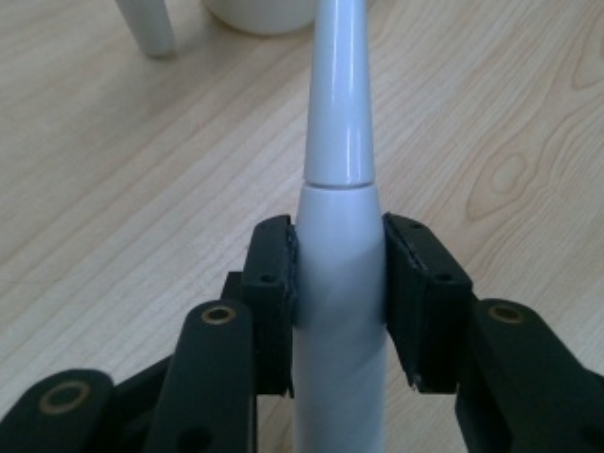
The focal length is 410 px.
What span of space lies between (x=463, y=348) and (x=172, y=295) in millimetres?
124

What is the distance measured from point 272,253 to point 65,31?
182 mm

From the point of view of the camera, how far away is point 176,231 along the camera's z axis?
0.175m

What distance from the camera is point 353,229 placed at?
0.092m

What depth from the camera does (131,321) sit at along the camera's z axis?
0.536 feet

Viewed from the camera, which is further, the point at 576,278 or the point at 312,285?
the point at 576,278

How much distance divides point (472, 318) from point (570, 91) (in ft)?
0.647

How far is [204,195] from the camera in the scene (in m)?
0.180

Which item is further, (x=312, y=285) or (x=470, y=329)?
(x=312, y=285)

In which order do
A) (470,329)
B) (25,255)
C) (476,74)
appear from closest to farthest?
(470,329), (25,255), (476,74)

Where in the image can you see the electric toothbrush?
(338,189)

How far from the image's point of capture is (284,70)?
199 millimetres

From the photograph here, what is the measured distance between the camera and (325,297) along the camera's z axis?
0.301 feet

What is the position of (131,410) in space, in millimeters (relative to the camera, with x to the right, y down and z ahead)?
(-27, 29, 65)

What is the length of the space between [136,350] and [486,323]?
13.7 cm

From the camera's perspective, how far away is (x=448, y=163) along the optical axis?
0.195 m

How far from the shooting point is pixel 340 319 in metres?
0.092

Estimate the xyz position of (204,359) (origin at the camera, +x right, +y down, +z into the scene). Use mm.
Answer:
(-14, 20, 61)
